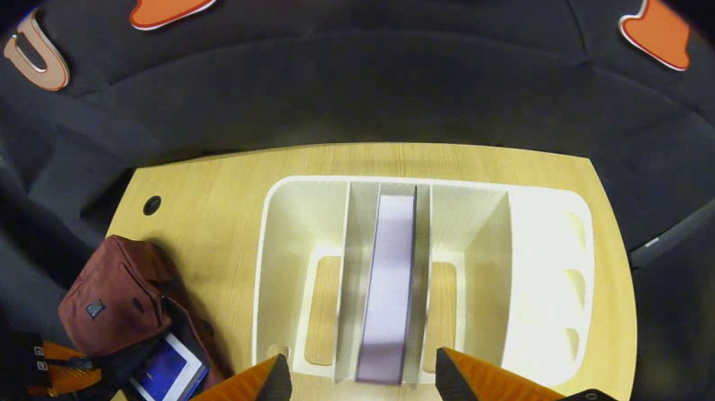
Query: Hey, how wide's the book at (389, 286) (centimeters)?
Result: Just about 2.8 centimeters.
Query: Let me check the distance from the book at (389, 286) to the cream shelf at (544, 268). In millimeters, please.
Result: I get 171 millimeters.
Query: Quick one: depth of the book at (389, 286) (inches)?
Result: Looks like 7.1 inches.
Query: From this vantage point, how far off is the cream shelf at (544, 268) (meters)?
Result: The cream shelf at (544, 268) sits about 0.232 meters away.
